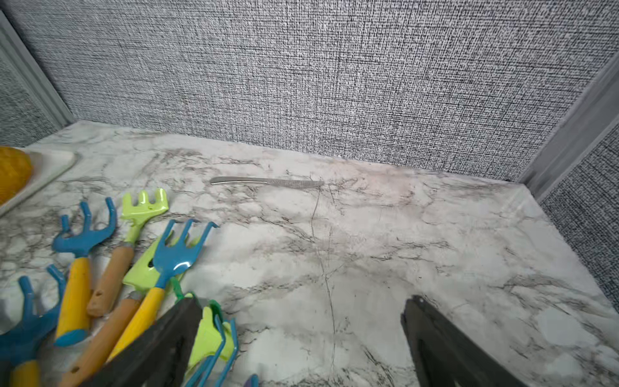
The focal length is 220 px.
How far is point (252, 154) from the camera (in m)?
0.514
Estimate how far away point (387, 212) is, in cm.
38.0
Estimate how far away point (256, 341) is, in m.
0.246
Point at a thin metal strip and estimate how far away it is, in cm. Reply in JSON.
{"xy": [268, 181], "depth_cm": 44.5}
